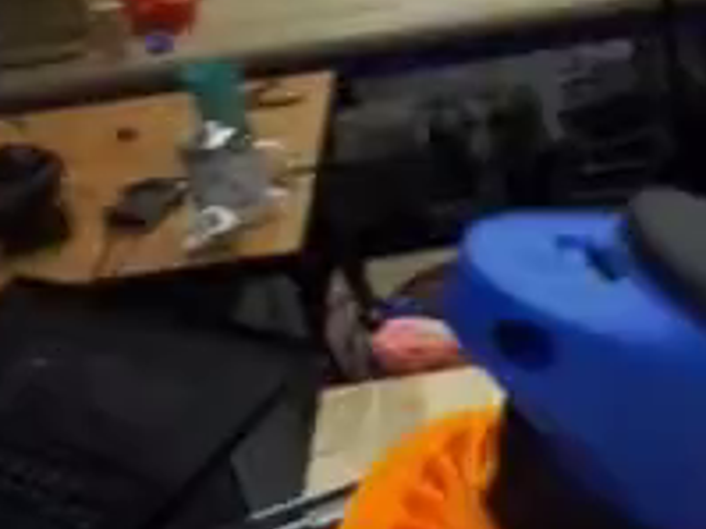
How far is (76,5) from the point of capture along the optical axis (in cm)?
252.3

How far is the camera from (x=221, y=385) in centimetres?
111.9

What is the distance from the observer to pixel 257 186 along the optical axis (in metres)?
1.67

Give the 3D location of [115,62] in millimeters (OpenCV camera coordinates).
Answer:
(-398, -348, 2454)

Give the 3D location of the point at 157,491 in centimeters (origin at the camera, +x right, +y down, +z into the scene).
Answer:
(-14.0, 16.9, 100.1)

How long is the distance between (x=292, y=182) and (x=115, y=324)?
0.54m

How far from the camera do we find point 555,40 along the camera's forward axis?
2299 mm

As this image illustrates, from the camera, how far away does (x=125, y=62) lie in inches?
96.03

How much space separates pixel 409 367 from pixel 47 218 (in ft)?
2.46

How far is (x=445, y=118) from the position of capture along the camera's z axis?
3267 mm

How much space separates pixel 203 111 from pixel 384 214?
103.3cm

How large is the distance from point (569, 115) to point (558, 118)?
0.03m

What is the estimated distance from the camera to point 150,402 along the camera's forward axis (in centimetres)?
111.9

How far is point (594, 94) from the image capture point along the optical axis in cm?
327.5

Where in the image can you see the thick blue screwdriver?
(629, 392)
